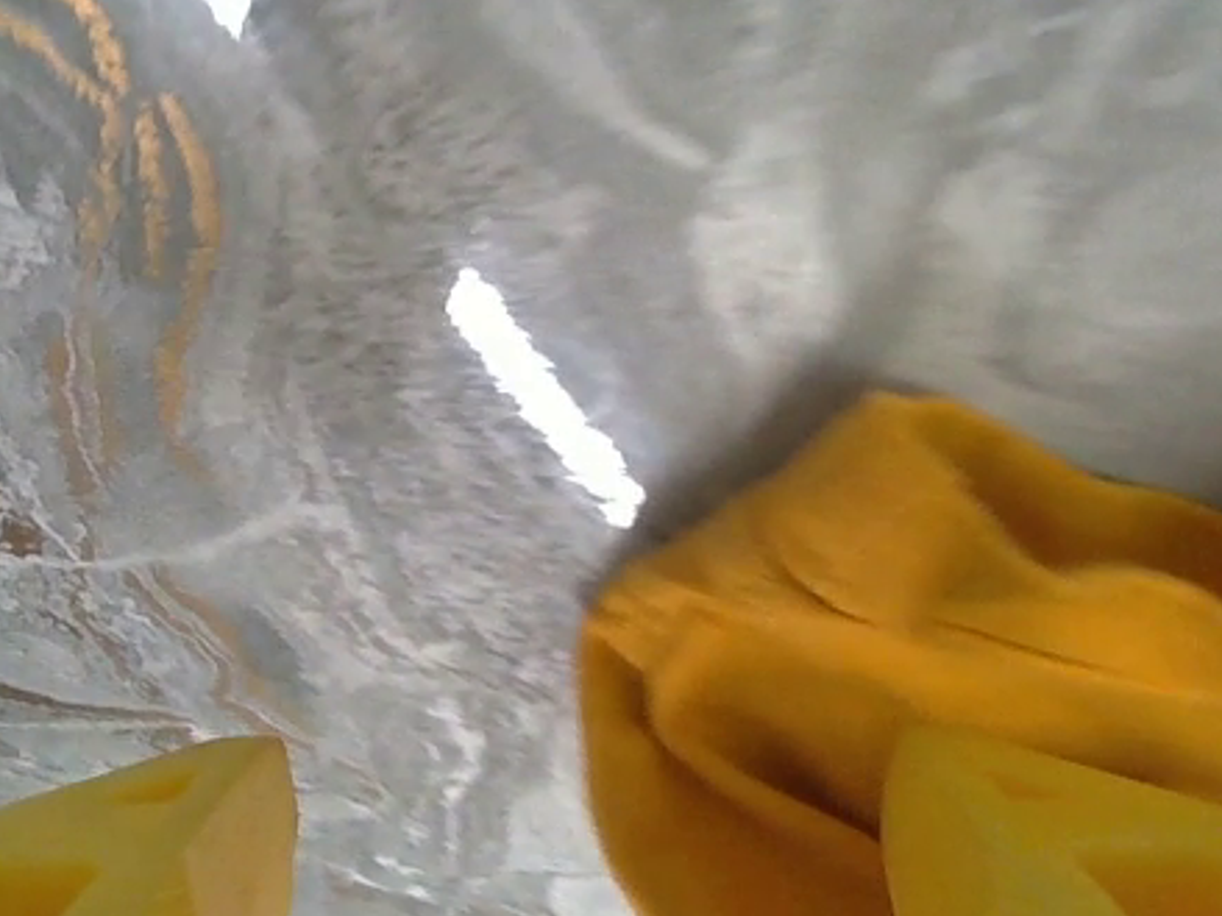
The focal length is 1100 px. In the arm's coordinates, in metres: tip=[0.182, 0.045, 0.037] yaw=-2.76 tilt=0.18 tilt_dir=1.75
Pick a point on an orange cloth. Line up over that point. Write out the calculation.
Orange cloth: at (928, 569)
Where the gripper would land: (592, 556)
Gap right in the image ≈ 0.030 m
Gap up in the image ≈ 0.013 m
Image right, in the arm's axes = (cos(yaw), sin(yaw)) = (cos(-2.76), sin(-2.76)) = (-0.928, -0.372)
Image up, in the arm's axes = (-sin(yaw), cos(yaw)) = (0.372, -0.928)
Move = gap right · image right + gap up · image up = 0.030 · (-0.928, -0.372) + 0.013 · (0.372, -0.928) = (-0.023, -0.023) m
Goal = tip + move = (0.182, 0.045) + (-0.023, -0.023) = (0.159, 0.022) m
Length of the move = √((-0.023)² + (-0.023)²) = 0.033 m
Already lined up (within 0.02 m)? 0.033 ≥ 0.02, so no
